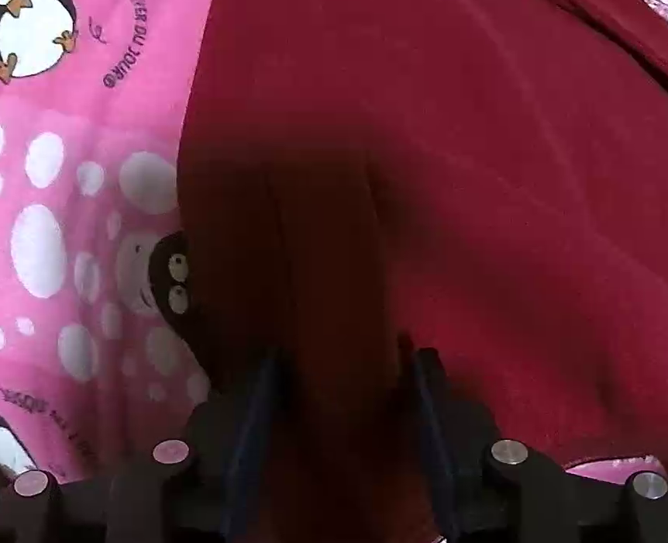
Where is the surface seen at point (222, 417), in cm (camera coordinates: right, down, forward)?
(-2.2, 2.9, 8.9)

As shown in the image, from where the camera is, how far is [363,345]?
113mm

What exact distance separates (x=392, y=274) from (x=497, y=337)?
0.04 meters

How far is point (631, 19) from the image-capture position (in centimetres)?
27.9

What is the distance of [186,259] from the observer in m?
0.12

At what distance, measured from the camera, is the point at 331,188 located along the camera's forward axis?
118 millimetres

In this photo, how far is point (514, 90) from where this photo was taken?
178mm

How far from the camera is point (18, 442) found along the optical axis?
96 millimetres

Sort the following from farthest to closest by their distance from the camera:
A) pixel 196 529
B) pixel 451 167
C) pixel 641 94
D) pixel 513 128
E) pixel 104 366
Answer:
1. pixel 641 94
2. pixel 513 128
3. pixel 451 167
4. pixel 104 366
5. pixel 196 529

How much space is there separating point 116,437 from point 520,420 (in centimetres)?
11.2

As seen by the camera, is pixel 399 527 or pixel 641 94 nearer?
pixel 399 527

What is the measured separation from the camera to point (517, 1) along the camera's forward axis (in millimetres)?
226

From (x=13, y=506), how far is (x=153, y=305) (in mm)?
65

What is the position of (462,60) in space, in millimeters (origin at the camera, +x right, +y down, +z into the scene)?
(51, -84, 172)

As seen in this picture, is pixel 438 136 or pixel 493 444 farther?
pixel 438 136

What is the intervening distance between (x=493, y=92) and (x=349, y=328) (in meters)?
0.12

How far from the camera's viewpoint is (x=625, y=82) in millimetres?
243
